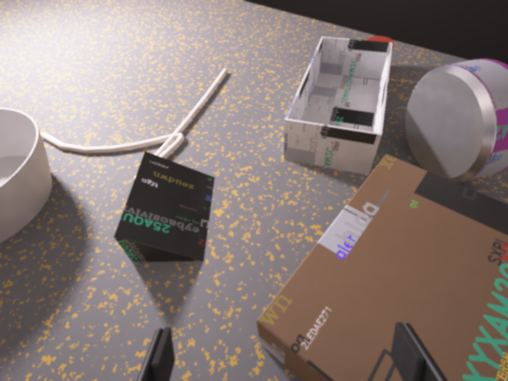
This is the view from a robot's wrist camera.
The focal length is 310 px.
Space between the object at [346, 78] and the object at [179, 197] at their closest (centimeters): 6
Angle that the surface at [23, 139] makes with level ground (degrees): 72
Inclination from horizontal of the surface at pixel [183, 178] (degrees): 33
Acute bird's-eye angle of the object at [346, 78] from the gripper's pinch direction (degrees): 70
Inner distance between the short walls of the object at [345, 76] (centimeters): 15
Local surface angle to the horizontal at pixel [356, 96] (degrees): 0
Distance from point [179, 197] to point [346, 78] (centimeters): 24
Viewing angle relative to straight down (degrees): 41
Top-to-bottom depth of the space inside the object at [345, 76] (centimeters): 4
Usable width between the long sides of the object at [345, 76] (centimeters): 7
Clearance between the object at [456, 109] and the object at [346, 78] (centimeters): 2
